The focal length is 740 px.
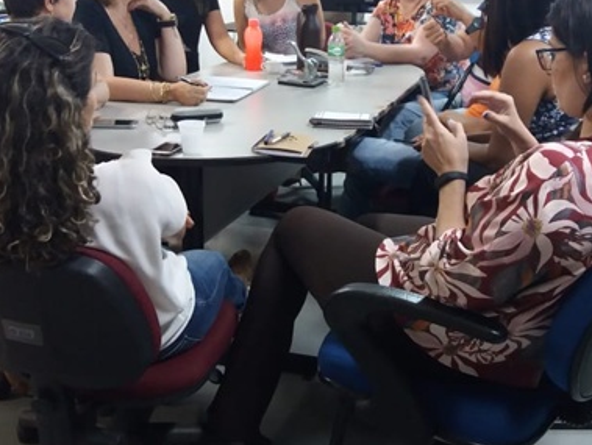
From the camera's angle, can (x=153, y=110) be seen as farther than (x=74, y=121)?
Yes

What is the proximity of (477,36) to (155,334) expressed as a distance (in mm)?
2208

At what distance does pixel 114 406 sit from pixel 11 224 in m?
0.49

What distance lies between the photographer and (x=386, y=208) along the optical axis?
106 inches

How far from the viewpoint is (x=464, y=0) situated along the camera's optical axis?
5134 millimetres

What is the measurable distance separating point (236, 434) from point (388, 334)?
2.05 feet

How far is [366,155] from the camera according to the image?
2.56 m

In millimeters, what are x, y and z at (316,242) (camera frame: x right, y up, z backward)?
(45, -45, -1650)

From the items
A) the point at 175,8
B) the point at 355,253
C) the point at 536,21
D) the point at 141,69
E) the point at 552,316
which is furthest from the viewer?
the point at 175,8

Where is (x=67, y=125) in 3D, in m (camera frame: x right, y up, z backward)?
(-0.40, 0.17, -1.31)

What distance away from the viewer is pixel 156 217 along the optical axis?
1407 millimetres

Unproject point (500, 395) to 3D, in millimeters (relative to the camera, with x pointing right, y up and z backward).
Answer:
(372, -314, -1357)

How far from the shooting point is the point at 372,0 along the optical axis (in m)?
4.57

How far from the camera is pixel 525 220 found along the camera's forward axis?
3.86 ft

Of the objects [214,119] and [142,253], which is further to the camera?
[214,119]

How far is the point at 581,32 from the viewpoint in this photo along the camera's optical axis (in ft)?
4.06

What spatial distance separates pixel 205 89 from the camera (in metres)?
2.39

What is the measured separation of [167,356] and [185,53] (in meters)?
1.93

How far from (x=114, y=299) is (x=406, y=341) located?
55cm

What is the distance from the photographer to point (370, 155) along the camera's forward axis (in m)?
2.56

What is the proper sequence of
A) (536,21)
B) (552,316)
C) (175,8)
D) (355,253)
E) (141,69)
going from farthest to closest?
(175,8) → (141,69) → (536,21) → (355,253) → (552,316)

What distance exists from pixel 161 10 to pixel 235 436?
171 cm

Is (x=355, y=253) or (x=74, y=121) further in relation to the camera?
(x=355, y=253)
